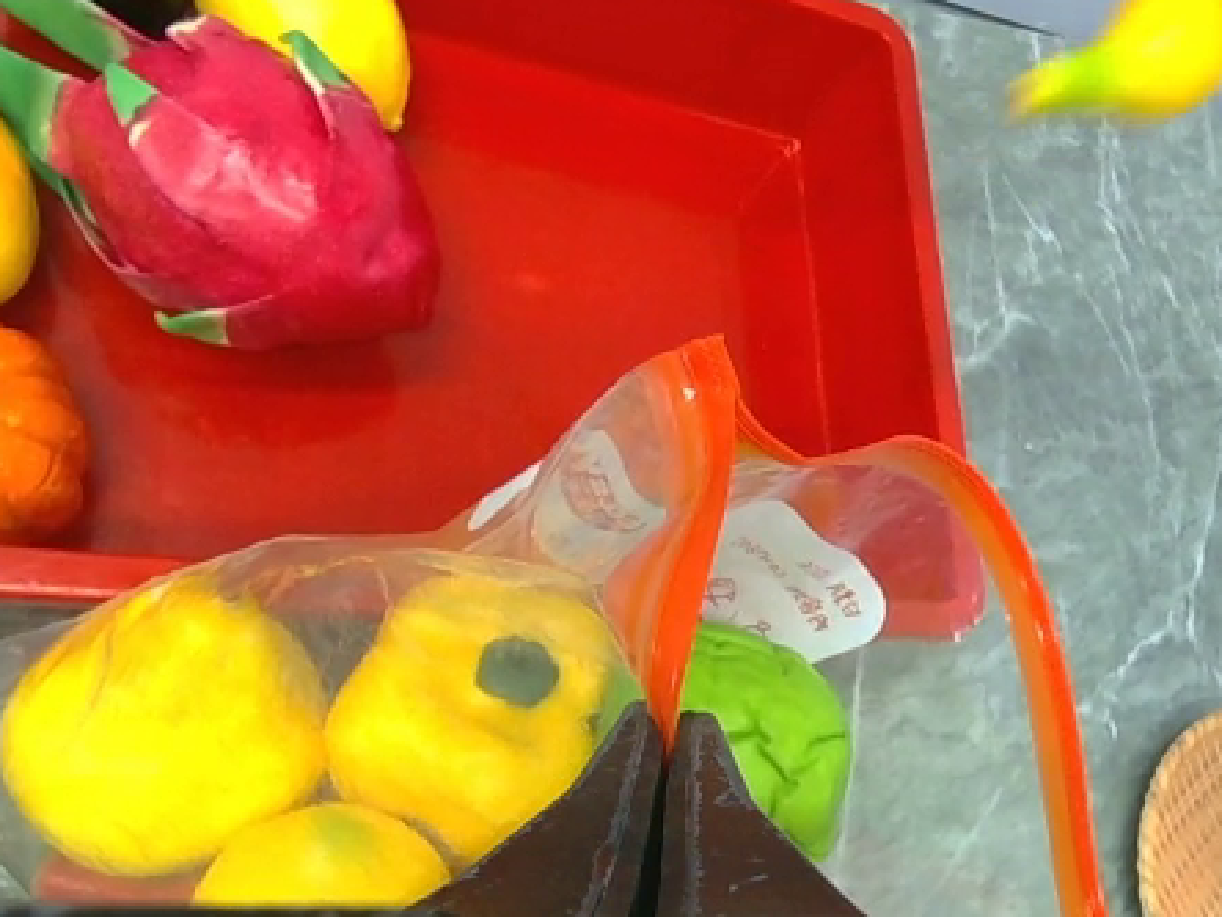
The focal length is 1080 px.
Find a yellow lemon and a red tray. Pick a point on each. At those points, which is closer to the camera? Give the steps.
Yellow lemon: at (342, 857), depth ≈ 26.5 cm
Red tray: at (664, 141), depth ≈ 51.3 cm
Comparison: 26.5 < 51.3
Answer: yellow lemon
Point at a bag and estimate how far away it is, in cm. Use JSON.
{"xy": [298, 720], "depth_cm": 27.8}
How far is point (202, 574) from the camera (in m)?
0.30
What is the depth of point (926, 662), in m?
0.51
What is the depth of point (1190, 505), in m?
0.63
